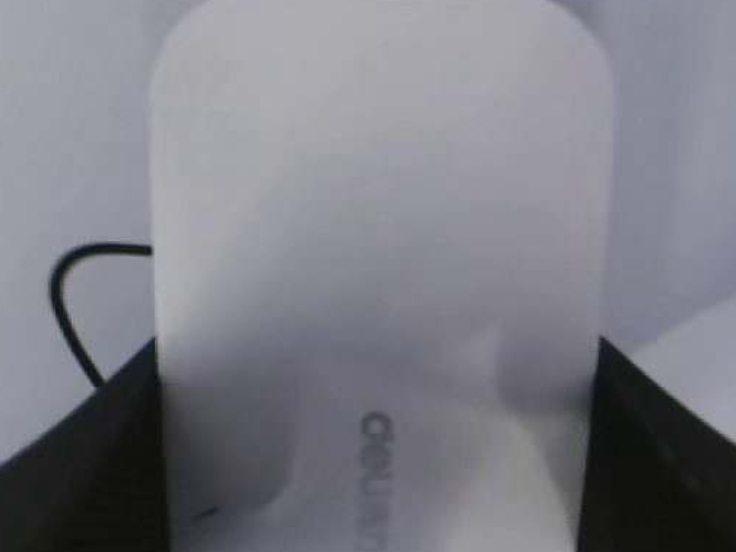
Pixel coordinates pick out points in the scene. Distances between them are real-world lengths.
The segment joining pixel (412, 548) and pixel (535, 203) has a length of 56 mm.
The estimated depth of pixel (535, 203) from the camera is 102 mm.
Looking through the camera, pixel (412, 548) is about 114 mm away.
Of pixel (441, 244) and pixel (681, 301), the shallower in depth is pixel (441, 244).
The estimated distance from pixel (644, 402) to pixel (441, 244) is 34 mm.
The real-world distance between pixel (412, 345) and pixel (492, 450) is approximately 21 mm.
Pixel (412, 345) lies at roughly 107 mm from the camera.
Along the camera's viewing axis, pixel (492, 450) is 111 mm out.
